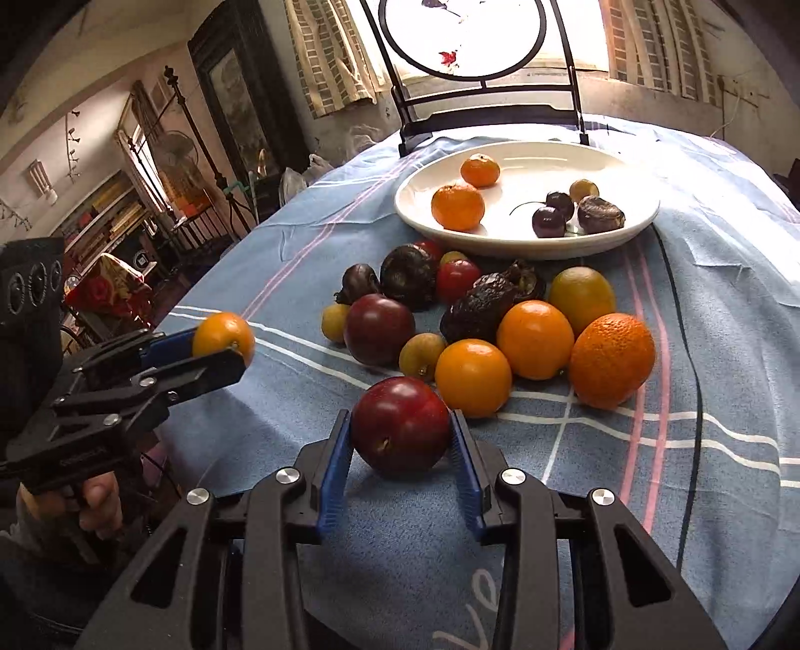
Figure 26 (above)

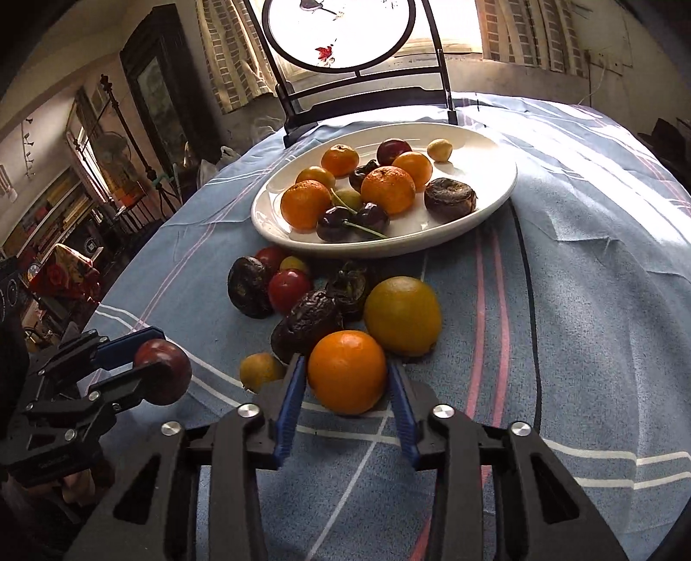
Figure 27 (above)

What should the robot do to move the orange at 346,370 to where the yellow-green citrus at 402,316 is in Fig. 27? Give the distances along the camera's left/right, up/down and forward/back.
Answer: right by 0.025 m; up by 0.022 m; forward by 0.009 m
